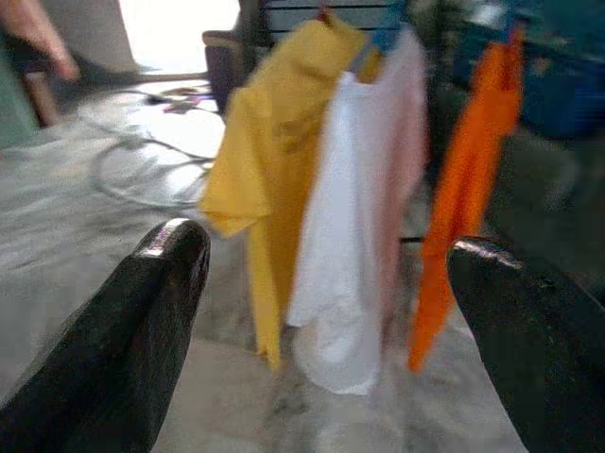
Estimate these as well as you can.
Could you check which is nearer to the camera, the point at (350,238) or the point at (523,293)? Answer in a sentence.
The point at (523,293) is the nearer one.
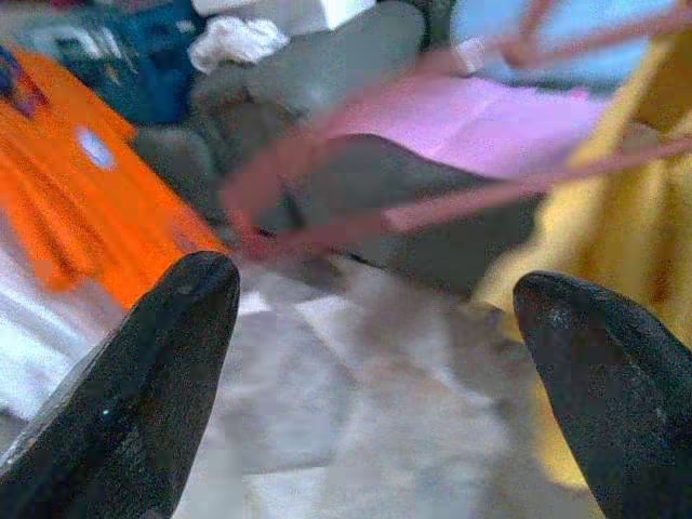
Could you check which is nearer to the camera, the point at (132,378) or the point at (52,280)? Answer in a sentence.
The point at (132,378) is the nearer one.
